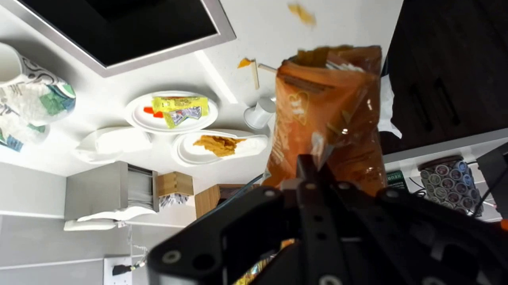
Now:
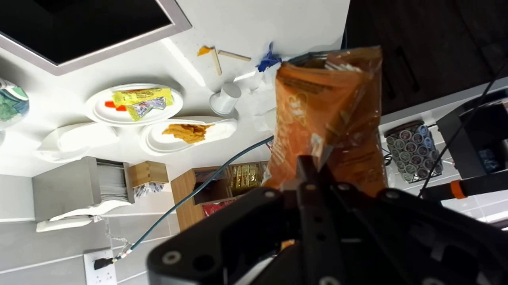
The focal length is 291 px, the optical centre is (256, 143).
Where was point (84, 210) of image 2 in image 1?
[110, 214]
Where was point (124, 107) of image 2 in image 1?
[161, 114]
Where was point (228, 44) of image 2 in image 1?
[268, 58]
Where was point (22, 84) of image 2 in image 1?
[72, 82]
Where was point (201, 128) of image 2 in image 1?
[231, 142]
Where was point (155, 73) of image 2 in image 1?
[195, 82]
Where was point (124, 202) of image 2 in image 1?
[148, 210]
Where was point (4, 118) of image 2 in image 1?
[52, 112]
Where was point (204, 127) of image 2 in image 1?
[235, 141]
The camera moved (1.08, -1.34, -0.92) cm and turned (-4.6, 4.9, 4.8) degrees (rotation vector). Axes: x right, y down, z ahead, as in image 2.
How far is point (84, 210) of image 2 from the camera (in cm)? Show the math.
In image 1: (110, 214)
Lens distortion: small
Corrected for the turn = (110, 214) rotated by (4.6, -4.9, -4.8) degrees = (86, 206)
Shift in y = 206 - 210 = -4 px, too small to triangulate
Depth by eye: about 62.6 cm
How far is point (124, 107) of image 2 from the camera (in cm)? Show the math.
In image 1: (161, 114)
Lens distortion: small
Corrected for the turn = (161, 114) rotated by (4.6, -4.9, -4.8) degrees = (128, 98)
Shift in y = 98 - 107 = -9 px, too small to triangulate
Depth by eye: about 46.8 cm
